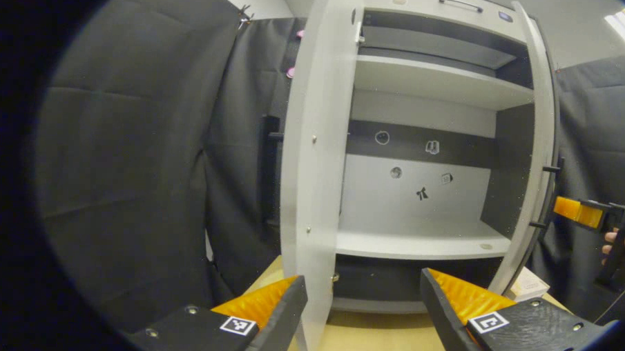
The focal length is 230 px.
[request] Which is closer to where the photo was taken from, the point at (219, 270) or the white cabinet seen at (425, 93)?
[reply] the white cabinet seen at (425, 93)
